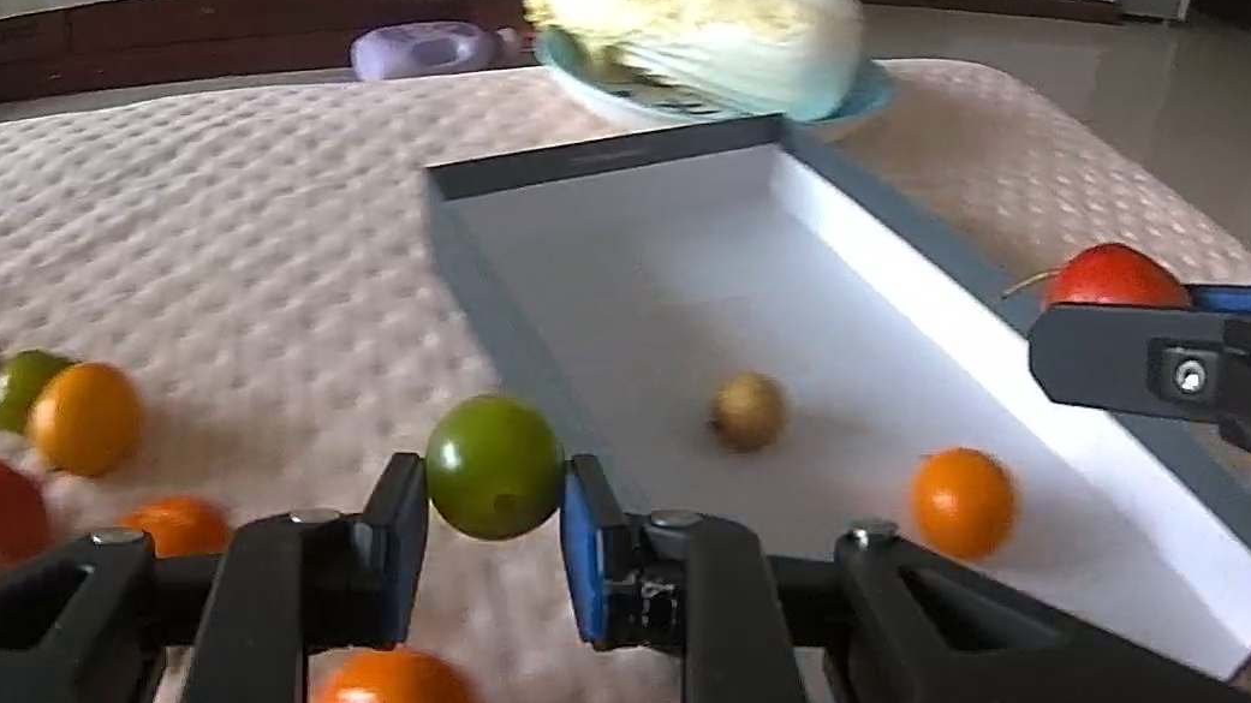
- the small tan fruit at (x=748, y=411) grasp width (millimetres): 25
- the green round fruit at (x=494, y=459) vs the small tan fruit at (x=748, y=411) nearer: green round fruit
